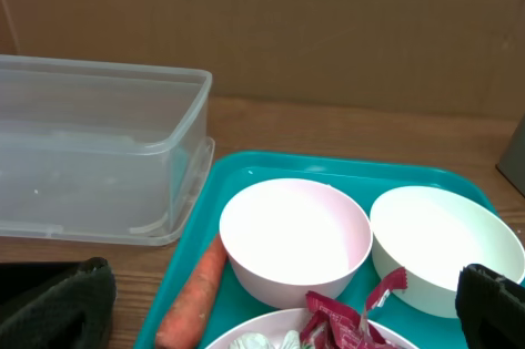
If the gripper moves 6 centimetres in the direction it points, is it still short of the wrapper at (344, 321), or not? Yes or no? Yes
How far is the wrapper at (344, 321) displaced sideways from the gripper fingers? Roughly 36 millimetres right.
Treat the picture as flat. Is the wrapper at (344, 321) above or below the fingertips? The wrapper at (344, 321) appears below the fingertips in the picture.
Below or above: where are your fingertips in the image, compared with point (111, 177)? In the image, the fingertips are below point (111, 177).
